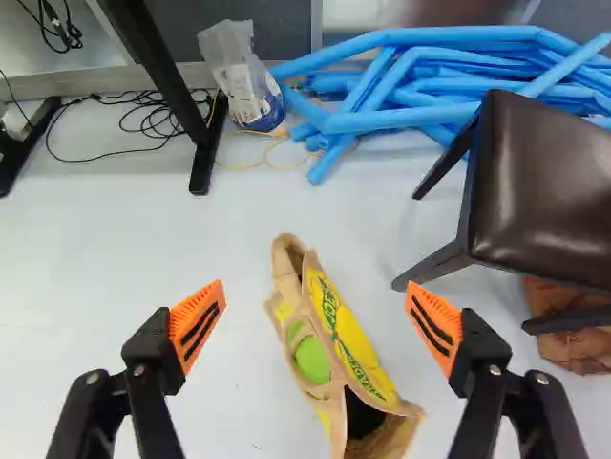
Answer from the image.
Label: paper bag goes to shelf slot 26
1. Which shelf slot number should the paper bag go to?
Slot 26
2. What's the camera's distance to the spot at (x=97, y=247)?
Roughly 31.6 inches
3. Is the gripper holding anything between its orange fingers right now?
No, nothing
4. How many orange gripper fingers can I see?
Two
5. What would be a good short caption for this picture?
Robot gripper above a paper bag on the floor
